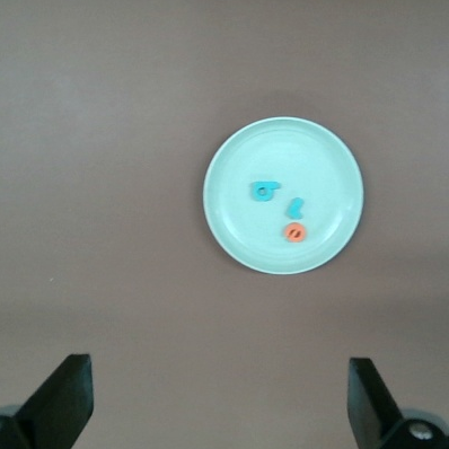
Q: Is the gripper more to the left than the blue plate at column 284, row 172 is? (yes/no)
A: Yes
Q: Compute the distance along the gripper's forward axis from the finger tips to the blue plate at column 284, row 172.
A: Approximately 0.410 m
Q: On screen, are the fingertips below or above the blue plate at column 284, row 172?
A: Below
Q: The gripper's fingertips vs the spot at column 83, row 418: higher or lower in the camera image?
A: Higher
